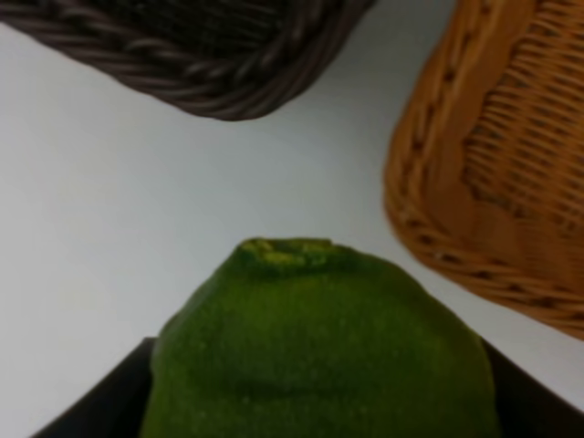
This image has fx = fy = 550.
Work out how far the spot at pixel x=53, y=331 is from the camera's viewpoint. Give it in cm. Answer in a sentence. In camera coordinates, the spot at pixel x=53, y=331 has a depth of 25.9 centimeters.
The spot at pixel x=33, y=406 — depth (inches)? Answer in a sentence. The spot at pixel x=33, y=406 is at a depth of 3.6 inches.
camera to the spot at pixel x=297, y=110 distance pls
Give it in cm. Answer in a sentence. The distance from the camera to the spot at pixel x=297, y=110 is 25.8 centimeters.
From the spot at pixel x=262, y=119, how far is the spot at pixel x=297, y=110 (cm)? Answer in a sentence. Taking depth into account, the spot at pixel x=262, y=119 and the spot at pixel x=297, y=110 are 1.7 centimeters apart.
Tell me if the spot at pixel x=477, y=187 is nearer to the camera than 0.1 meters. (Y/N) N
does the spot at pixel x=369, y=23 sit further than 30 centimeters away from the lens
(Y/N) N
